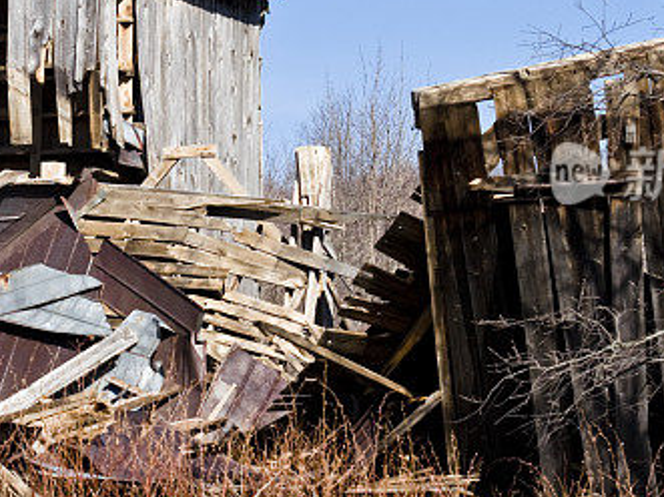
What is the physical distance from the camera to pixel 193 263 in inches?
560

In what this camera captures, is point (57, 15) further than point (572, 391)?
Yes

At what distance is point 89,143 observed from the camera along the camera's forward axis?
19454mm

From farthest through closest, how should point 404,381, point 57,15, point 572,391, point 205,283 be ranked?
point 57,15, point 205,283, point 404,381, point 572,391

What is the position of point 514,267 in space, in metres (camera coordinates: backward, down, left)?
(-9.76, 0.12, -1.21)

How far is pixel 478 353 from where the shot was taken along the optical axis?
9.96 m

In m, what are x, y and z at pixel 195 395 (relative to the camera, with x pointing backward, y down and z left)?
(-12.54, 1.29, 1.19)

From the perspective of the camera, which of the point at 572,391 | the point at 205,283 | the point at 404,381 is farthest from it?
the point at 205,283

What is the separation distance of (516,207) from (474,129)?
0.59 m

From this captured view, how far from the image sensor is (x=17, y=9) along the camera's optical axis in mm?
19383

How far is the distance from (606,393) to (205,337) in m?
5.30

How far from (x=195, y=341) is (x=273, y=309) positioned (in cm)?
109

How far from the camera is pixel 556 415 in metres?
9.38

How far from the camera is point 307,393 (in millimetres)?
11747

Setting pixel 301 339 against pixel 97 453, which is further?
pixel 301 339

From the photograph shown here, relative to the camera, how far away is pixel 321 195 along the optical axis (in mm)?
21763

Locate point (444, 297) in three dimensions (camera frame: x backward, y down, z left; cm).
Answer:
(-1002, 33, -77)

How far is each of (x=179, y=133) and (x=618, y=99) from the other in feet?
41.6

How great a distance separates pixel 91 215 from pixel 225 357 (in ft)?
7.08

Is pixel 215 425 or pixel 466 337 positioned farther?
pixel 215 425

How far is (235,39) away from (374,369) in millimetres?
12911

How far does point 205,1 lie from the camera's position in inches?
875

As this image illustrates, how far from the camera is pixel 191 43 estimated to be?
21698 millimetres
